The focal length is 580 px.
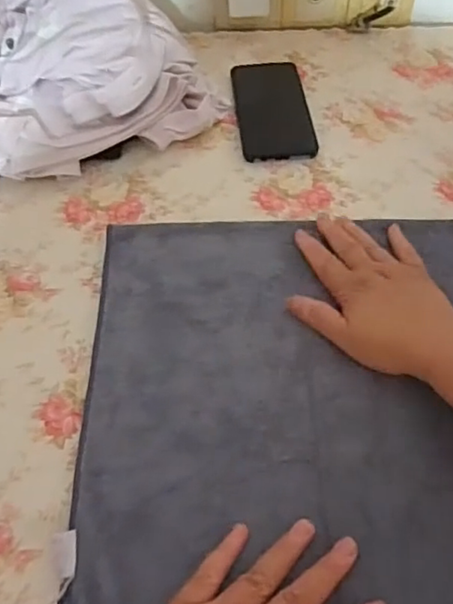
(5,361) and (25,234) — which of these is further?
(25,234)

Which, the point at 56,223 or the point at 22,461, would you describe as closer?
the point at 22,461

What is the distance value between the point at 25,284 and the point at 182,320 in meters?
0.146

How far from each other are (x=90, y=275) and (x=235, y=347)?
15.0cm

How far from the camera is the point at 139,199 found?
564 mm

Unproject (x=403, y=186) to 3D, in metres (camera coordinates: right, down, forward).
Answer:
(0.176, -0.114, 0.557)

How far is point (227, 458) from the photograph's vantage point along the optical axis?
40.9 cm

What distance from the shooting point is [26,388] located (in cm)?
45.3

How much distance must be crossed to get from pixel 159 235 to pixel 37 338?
13.5 cm

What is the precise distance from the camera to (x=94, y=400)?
0.440 metres

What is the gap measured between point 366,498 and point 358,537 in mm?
26

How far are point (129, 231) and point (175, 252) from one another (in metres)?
0.052

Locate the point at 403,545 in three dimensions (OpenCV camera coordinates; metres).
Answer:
(0.115, 0.157, 0.372)

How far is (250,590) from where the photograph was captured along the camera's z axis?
1.142 ft

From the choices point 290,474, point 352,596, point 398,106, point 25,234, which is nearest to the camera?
point 352,596

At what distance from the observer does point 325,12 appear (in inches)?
28.53

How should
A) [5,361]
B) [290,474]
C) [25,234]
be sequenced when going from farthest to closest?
[25,234]
[5,361]
[290,474]

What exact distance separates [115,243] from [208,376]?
16.0 centimetres

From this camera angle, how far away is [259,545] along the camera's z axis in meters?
0.378

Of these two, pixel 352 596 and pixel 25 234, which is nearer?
pixel 352 596

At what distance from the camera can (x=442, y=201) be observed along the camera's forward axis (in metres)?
0.548

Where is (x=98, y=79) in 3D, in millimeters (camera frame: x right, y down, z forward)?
(-123, -216, 563)

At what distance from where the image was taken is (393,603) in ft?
1.165
